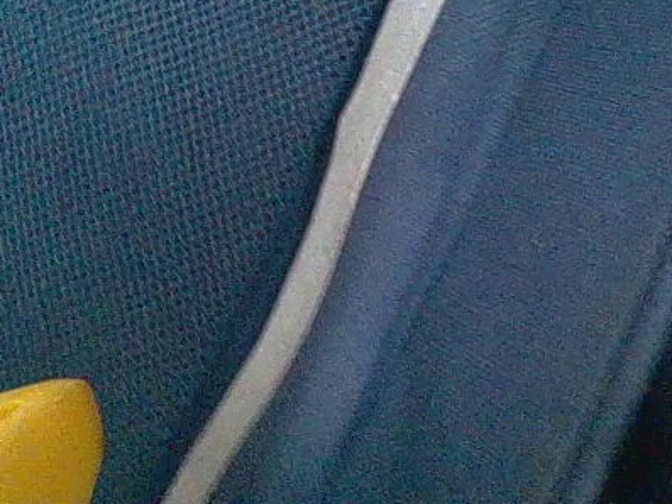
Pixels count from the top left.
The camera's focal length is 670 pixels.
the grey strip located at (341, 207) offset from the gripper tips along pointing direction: 25 millimeters
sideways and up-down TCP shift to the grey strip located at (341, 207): Left: 8 millimeters and up: 21 millimeters
